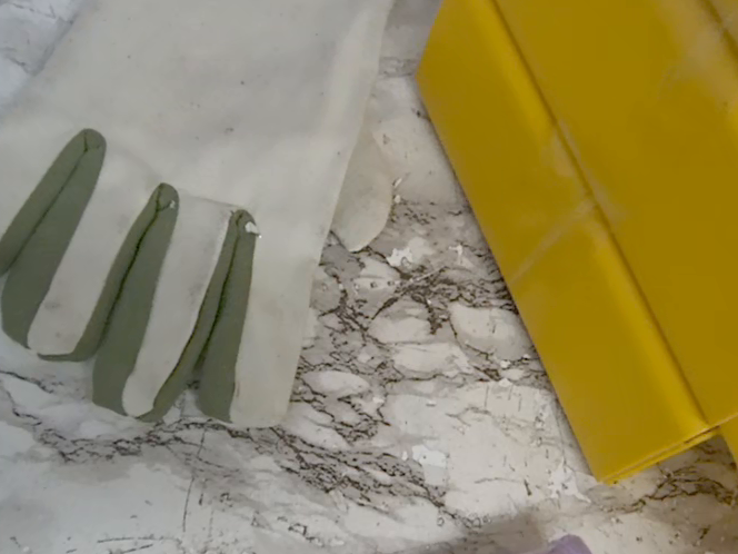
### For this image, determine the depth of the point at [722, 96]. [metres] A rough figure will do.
0.21 m

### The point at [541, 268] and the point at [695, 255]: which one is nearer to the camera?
The point at [695, 255]

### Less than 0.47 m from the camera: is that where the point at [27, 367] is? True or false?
True

